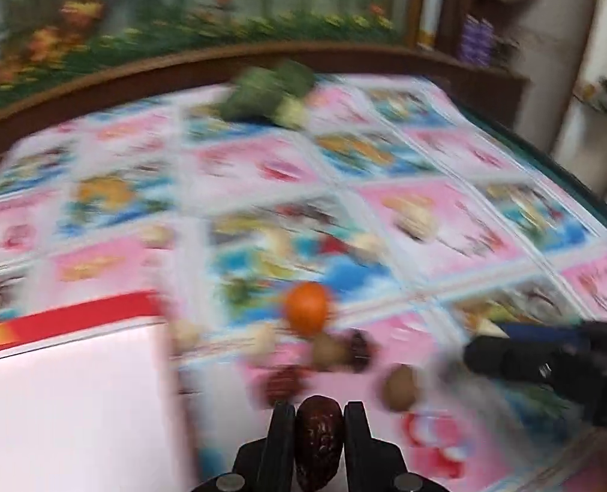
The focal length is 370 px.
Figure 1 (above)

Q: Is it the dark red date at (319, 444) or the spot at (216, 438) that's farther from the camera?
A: The spot at (216, 438).
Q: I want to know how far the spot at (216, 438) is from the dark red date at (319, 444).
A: 9.2 cm.
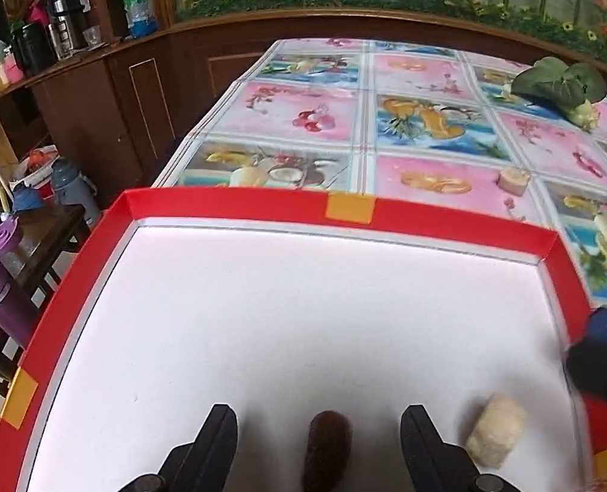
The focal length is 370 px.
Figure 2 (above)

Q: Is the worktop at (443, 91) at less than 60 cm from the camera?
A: Yes.
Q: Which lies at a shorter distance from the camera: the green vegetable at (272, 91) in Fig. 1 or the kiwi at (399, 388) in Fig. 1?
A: The kiwi.
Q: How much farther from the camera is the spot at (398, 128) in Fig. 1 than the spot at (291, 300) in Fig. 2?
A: 33.5 cm.
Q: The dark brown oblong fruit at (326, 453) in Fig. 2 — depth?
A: 11.0 cm.
